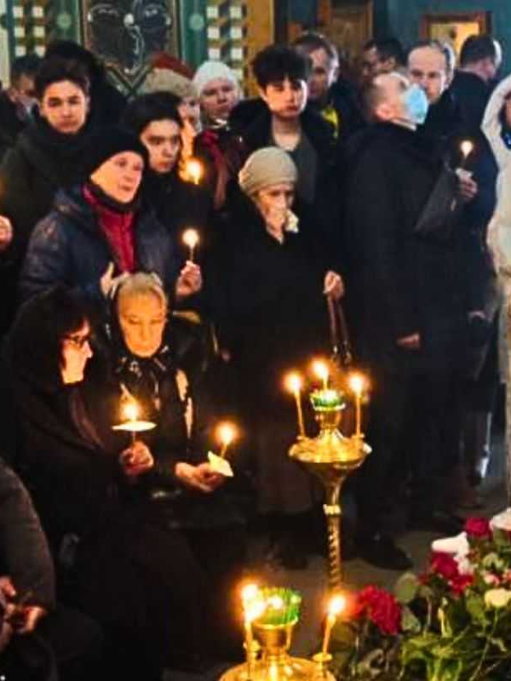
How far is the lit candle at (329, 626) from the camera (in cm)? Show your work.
Edge pixels: (341, 592), (321, 653)
Actual size: about 9.1 cm
Size in the image = sqrt((341 - 321)^2 + (653 - 592)^2) = 64 px
Focal length: about 1540 px
Depth = focal length * actual size / size in the image = 1540 * 9.1 / 64 = 219.0 cm
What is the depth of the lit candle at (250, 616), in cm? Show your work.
Edge pixels: (249, 580), (255, 664)
Actual size: about 10.5 cm
Size in the image = sqrt((255 - 249)^2 + (664 - 580)^2) = 84 px
Depth = focal length * actual size / size in the image = 1540 * 10.5 / 84 = 192.5 cm
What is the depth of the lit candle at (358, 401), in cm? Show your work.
Edge pixels: (358, 372), (358, 437)
Actual size: about 12.3 cm
Size in the image = 437 - 372 = 65 px
Depth = focal length * actual size / size in the image = 1540 * 12.3 / 65 = 291.4 cm
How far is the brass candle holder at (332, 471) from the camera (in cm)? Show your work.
Edge pixels: (328, 387), (337, 590)
Actual size: about 36.5 cm
Size in the image = sqrt((337 - 328)^2 + (590 - 387)^2) = 203 px
Depth = focal length * actual size / size in the image = 1540 * 36.5 / 203 = 276.9 cm
